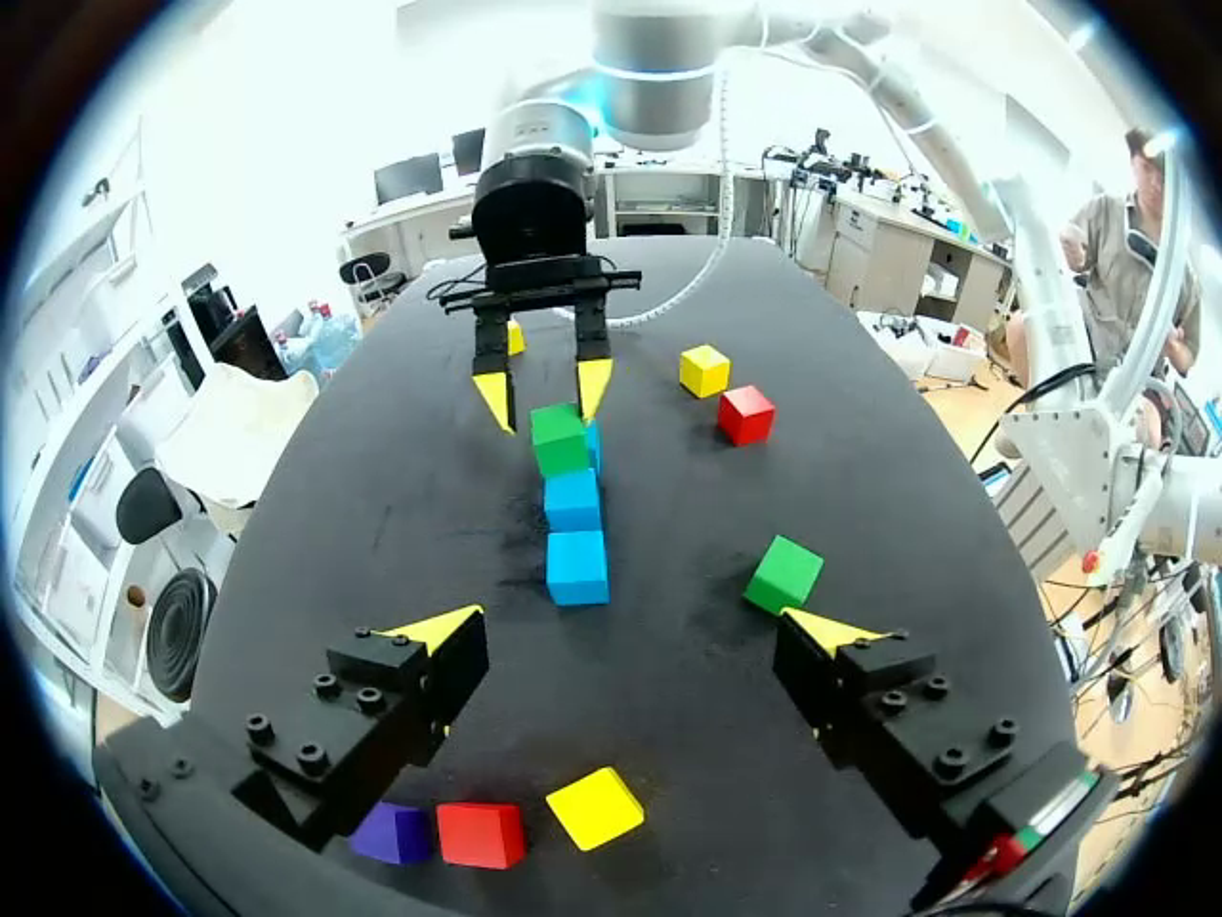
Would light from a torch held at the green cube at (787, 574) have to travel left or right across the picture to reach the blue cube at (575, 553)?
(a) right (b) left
b
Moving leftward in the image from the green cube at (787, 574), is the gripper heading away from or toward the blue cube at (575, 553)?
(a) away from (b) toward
b
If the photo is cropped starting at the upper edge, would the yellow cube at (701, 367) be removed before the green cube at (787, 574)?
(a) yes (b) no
a
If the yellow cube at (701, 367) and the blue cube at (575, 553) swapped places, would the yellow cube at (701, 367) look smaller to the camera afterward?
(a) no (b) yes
a
